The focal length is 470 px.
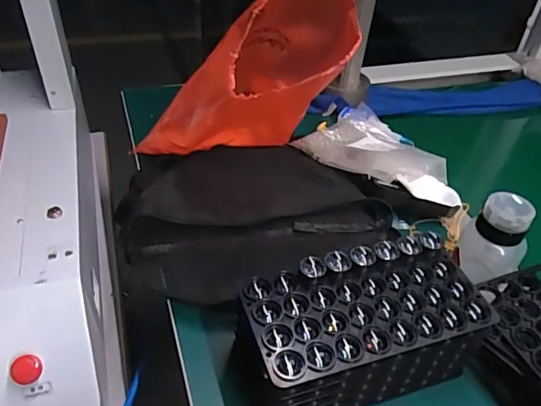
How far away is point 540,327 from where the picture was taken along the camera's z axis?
40.8 centimetres

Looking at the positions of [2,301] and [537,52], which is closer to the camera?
[2,301]

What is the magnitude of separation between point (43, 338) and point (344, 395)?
0.325 meters

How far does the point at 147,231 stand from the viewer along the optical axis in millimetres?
515

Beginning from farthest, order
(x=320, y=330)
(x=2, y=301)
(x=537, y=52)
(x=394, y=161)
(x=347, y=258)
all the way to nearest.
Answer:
(x=537, y=52), (x=394, y=161), (x=2, y=301), (x=347, y=258), (x=320, y=330)

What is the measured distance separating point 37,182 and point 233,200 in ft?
0.952

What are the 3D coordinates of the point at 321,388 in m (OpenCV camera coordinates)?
(0.038, 0.137, 0.347)

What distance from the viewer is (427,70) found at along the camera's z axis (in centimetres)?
92.0

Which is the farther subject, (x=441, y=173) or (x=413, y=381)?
(x=441, y=173)

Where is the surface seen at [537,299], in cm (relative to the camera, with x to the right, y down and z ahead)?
(24.4, 8.8, 43.1)

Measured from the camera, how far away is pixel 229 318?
44.8 centimetres

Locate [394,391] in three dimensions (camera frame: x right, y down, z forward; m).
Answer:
(0.108, 0.164, 0.409)

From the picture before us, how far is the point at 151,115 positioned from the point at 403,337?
52.4cm

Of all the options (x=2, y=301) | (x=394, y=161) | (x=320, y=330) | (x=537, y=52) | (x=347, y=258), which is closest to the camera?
(x=320, y=330)

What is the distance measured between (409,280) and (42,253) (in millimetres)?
402

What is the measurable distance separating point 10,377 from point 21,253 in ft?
0.440

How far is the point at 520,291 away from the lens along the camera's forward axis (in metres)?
0.438

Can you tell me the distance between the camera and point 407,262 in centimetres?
41.4

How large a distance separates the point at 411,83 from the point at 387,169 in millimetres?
357

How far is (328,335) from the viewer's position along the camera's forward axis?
0.357 meters

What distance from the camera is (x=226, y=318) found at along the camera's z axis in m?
0.448

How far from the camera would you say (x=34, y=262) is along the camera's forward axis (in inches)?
20.75

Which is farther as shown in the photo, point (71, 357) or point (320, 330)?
point (71, 357)
